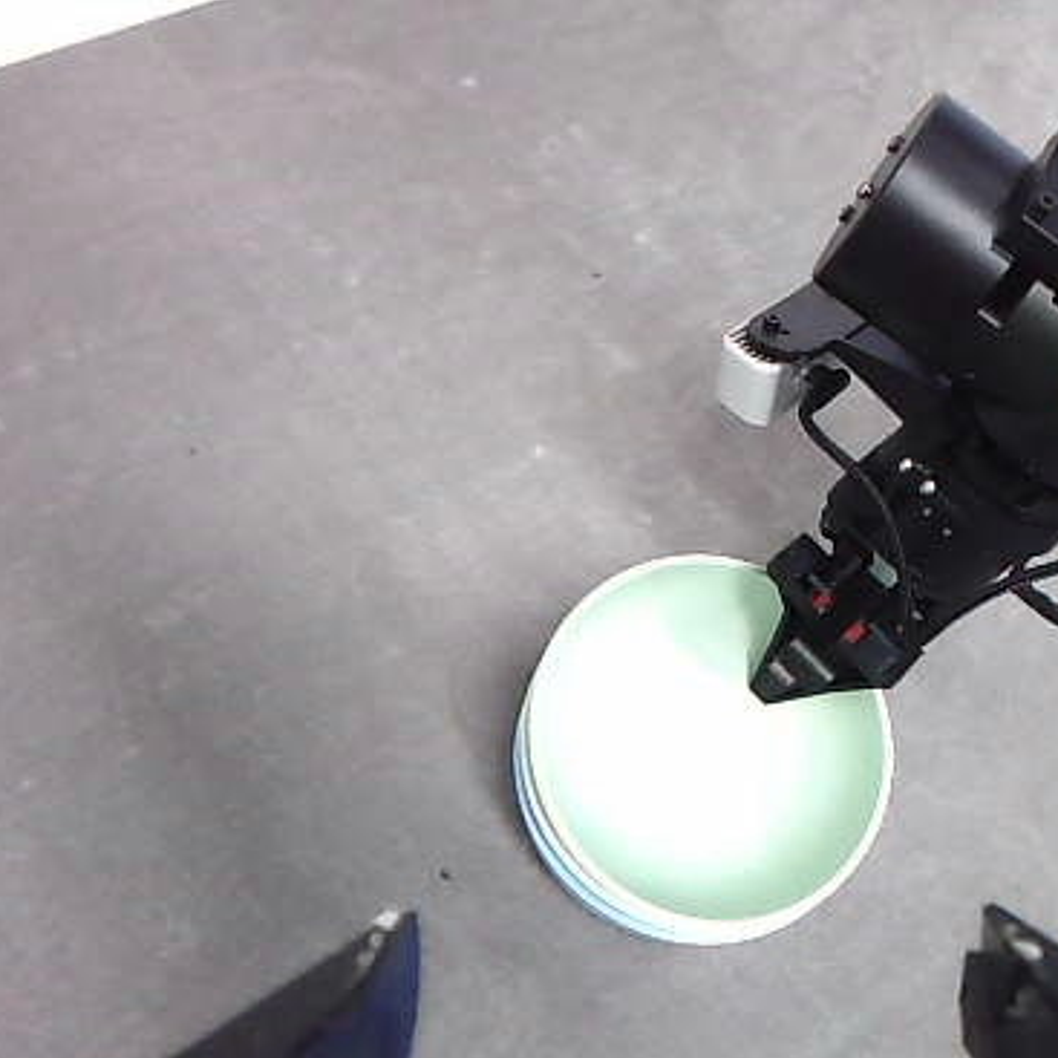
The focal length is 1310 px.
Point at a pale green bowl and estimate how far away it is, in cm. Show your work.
Position in the image: (716, 811)
Endpoints: (565, 621), (826, 895)
Size in pixels = sqrt((826 - 565)**2 + (895 - 621)**2) = 378 px
Actual size ~ 14.6 cm
Depth = focal length * actual size / size in pixels = 1310 * 14.6 / 378 = 50.6 cm
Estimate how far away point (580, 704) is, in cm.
52.4
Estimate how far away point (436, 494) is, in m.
0.614
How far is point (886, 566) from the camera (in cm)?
45.8
